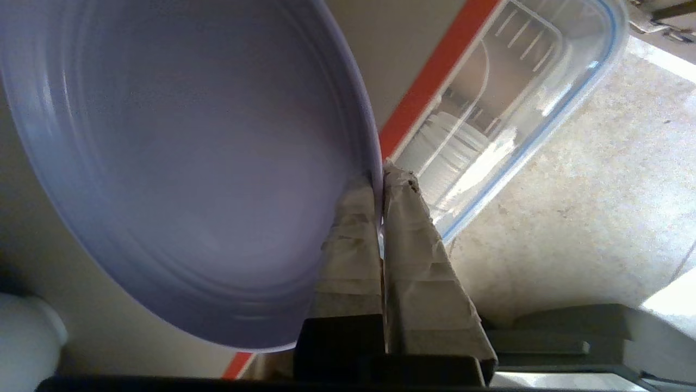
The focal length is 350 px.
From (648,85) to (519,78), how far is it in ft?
1.10

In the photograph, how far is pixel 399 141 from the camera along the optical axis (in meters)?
0.14

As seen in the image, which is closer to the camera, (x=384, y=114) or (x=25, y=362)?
(x=384, y=114)

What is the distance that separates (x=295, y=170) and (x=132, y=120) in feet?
0.30

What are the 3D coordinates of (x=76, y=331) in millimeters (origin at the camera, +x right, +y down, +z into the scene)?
(-250, 122, 312)

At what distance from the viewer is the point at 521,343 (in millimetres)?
481

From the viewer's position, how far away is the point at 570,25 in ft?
0.82

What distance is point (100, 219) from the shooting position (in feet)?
0.61

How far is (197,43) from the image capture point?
14.5 cm

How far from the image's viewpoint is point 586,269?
588 millimetres

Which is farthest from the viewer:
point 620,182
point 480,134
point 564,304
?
point 564,304

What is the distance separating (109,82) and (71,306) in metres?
0.23

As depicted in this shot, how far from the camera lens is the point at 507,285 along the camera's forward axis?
657mm

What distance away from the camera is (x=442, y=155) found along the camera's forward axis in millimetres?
333

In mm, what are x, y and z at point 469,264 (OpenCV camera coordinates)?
(228, 129, 673)

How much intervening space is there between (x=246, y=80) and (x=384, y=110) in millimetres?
60

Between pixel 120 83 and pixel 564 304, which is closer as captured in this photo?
pixel 120 83
